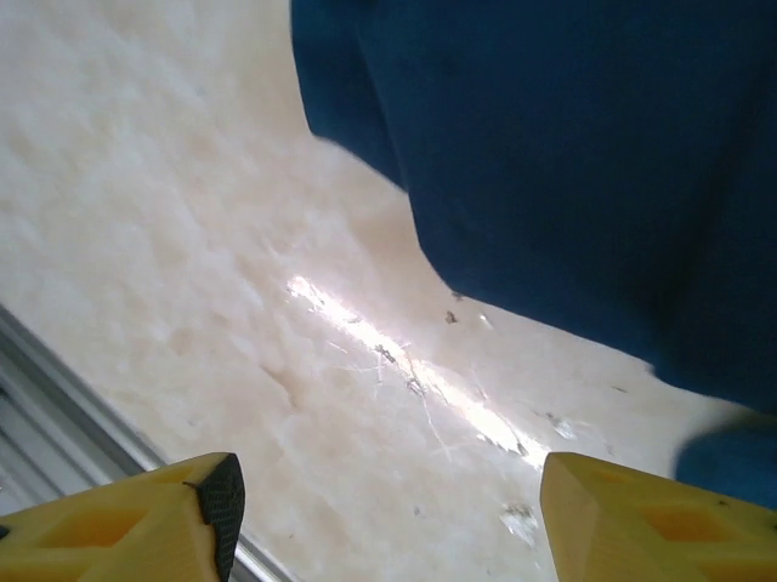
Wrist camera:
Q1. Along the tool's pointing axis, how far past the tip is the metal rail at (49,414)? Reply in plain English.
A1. About 0.159 meters.

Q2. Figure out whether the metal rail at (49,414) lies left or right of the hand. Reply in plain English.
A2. My answer: left.

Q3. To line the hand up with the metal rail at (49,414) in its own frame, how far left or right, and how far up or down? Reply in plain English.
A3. Move the gripper 0.206 meters to the left and 0.117 meters down.

